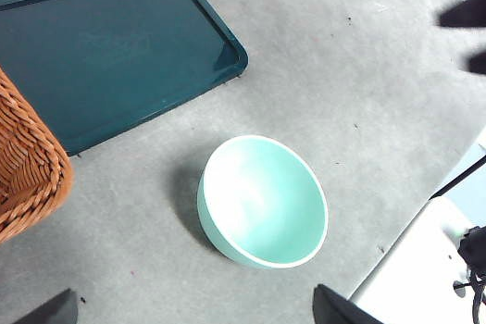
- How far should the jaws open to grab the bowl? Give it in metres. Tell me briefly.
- Roughly 0.119 m.
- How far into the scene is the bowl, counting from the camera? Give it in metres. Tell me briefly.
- 0.423 m, roughly.
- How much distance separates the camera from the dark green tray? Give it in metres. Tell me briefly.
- Looks like 0.410 m.
